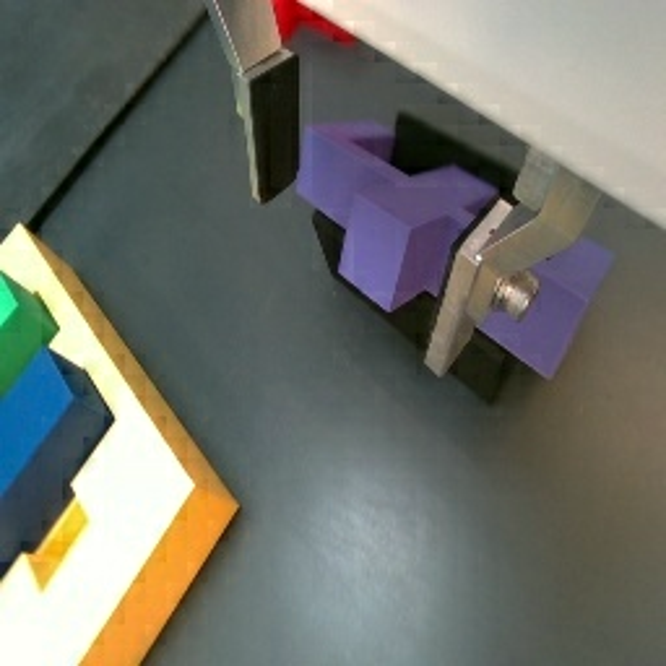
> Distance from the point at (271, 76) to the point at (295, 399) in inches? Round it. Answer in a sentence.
The distance separating the point at (295, 399) and the point at (271, 76) is roughly 6 in.
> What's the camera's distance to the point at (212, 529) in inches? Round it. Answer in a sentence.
From the lens, the point at (212, 529) is about 9 in away.
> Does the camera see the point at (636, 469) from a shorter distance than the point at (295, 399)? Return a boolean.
True
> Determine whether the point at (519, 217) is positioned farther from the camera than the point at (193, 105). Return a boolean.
False
